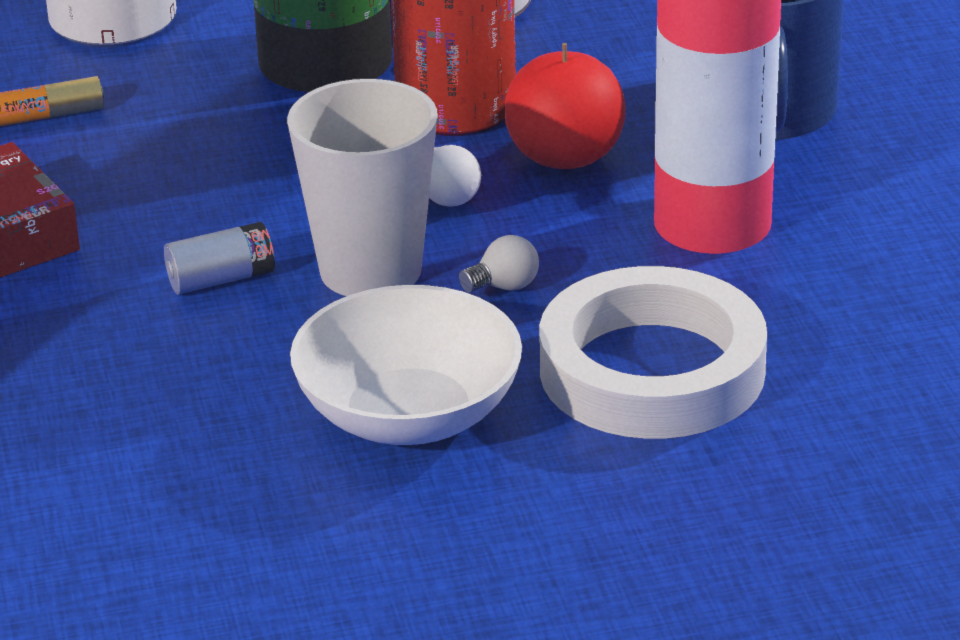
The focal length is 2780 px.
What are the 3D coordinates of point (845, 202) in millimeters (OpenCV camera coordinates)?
(189, -61, 1439)

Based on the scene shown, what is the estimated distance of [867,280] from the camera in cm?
138.0

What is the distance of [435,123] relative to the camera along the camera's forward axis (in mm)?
1340

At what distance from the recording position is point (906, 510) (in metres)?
1.231

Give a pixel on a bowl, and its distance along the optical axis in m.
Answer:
[406,362], 1.322 m

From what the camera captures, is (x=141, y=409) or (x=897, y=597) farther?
(x=141, y=409)

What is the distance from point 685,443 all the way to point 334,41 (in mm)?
372

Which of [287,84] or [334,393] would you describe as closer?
[334,393]

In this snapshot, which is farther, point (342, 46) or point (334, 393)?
point (342, 46)

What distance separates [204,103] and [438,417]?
366 millimetres

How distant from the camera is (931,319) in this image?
4.432ft

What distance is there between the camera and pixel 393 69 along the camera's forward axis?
156.4 cm

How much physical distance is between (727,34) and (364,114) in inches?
7.33

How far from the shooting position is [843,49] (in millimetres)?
1571

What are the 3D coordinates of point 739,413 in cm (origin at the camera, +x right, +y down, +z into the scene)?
(12.0, 4.3, 129.0)

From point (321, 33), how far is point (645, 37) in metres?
0.192

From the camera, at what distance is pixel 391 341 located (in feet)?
4.344

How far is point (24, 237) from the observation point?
1.395 meters
